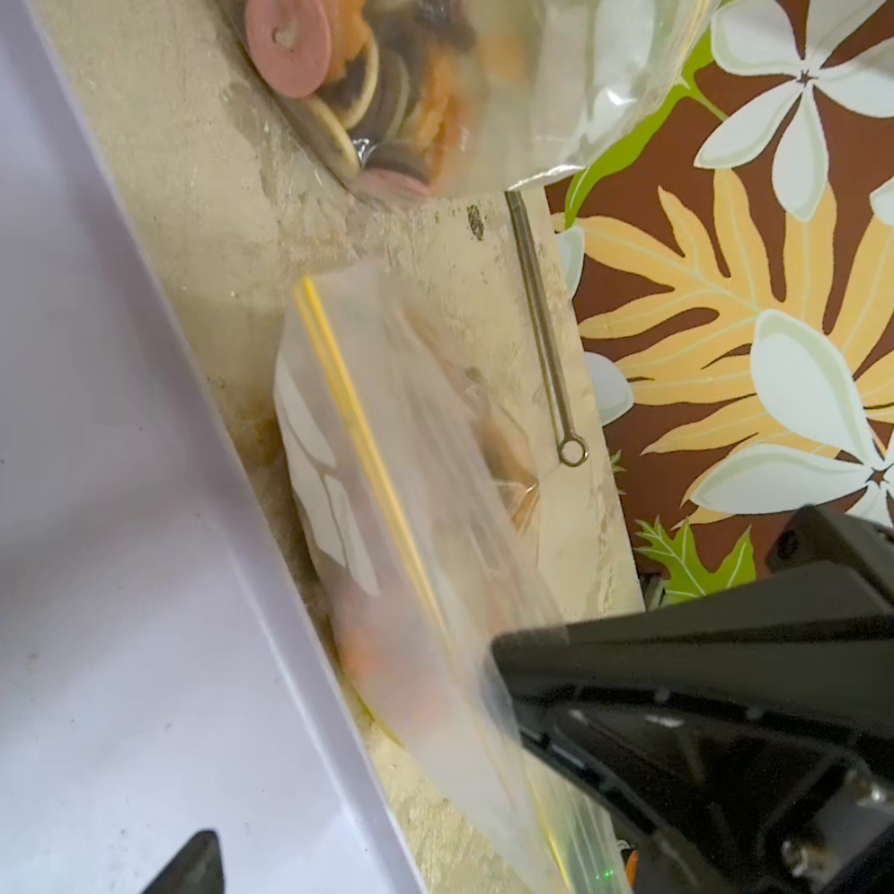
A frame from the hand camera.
**Question:** Where should a robot be, left or right of the tray @ (66, 694), to pull it away from the side edge of the picture it's nearest?
**Answer:** Right.

**Question:** If I poke the tray @ (66, 694) on its right side, will it slide toward the centre of the photo?
**Answer:** No.

